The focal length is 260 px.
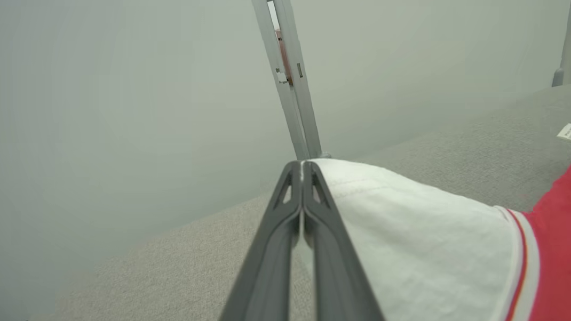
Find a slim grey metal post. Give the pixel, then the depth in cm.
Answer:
[286,68], 63.5 cm

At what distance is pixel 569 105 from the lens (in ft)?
1.335

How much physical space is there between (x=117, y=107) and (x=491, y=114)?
756 millimetres

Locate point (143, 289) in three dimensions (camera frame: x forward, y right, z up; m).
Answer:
(0.307, -0.165, -0.152)

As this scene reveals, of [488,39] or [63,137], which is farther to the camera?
[488,39]

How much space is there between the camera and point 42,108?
0.532 meters

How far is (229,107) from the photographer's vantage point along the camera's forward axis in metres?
0.631

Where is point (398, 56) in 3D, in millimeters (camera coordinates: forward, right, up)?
(688, 309, 284)

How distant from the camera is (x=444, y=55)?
721mm

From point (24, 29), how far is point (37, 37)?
24mm

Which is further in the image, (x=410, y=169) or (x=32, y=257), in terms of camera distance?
(x=32, y=257)

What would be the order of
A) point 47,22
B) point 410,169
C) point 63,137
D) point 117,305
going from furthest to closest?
point 63,137
point 47,22
point 410,169
point 117,305

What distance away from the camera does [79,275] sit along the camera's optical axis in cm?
38.5

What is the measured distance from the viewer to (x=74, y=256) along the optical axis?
0.677 m

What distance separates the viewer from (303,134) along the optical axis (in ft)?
2.341

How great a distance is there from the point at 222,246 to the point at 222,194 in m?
0.394

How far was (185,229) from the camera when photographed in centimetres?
39.7

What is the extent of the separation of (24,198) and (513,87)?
1.439 m
